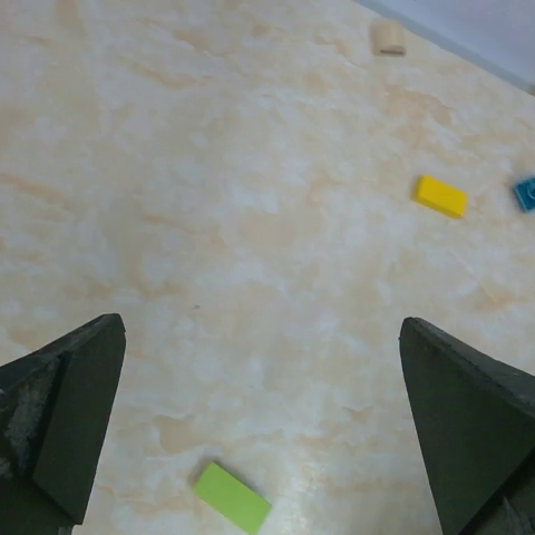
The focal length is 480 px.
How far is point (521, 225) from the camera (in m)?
0.487
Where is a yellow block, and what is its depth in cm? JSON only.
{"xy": [439, 195], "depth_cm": 45.6}
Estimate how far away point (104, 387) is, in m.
0.131
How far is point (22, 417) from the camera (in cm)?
8.7
